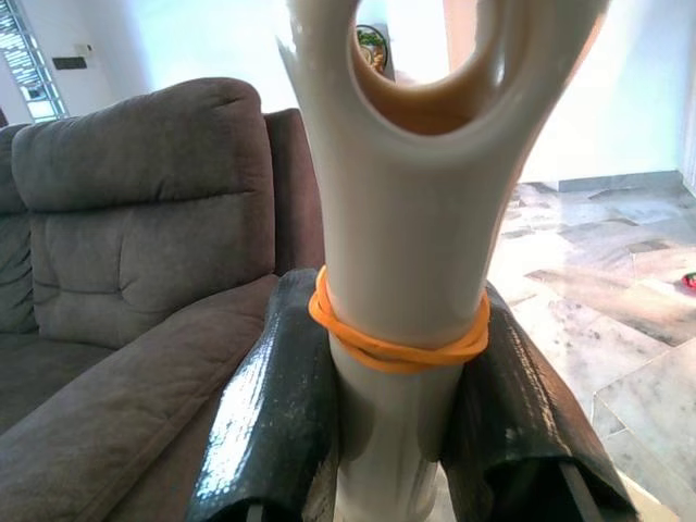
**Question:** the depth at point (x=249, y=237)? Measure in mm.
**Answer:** 856

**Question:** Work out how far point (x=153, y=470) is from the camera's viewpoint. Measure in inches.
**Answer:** 21.9

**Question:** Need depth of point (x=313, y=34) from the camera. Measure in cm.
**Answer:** 6.1

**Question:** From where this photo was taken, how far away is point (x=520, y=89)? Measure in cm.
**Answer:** 6.6

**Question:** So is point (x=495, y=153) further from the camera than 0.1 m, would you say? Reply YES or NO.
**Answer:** NO

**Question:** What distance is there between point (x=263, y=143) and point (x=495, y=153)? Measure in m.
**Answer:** 0.861

